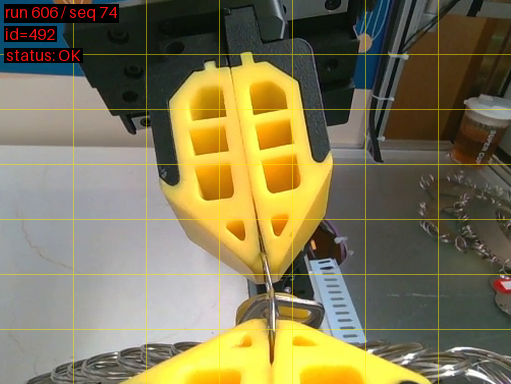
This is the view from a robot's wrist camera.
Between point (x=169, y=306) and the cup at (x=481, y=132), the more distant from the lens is the cup at (x=481, y=132).
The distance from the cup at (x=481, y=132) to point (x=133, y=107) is 79.7 centimetres.
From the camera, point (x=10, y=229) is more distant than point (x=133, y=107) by 40.9 centimetres.
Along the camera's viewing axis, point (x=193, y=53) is 12.3 centimetres out.
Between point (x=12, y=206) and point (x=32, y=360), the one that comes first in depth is point (x=32, y=360).
